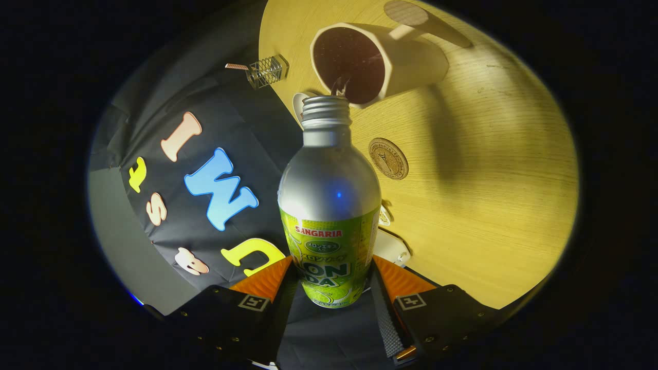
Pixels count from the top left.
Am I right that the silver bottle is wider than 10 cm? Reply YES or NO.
NO

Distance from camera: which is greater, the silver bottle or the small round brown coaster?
Of the silver bottle and the small round brown coaster, the one with the larger depth is the small round brown coaster.

